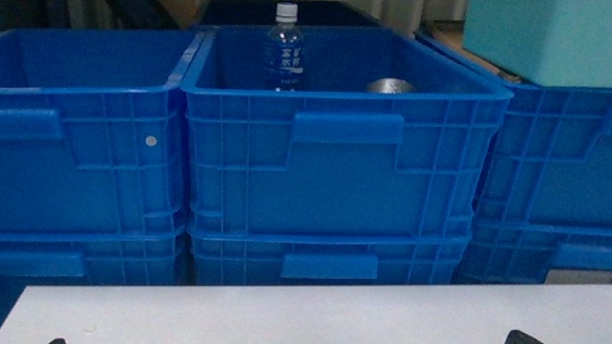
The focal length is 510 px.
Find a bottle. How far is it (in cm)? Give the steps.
Location: (285, 38)
Edge pixels: (265, 46), (303, 46)
Size in pixels = 303 − 265 = 38 px
Physical size ≈ 5.6 cm
Depth = focal length × physical size ÷ size in pixels = 510 × 5.6 ÷ 38 = 75.2 cm
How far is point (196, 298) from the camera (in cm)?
54.1
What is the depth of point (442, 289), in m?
0.560
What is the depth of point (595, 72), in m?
0.491
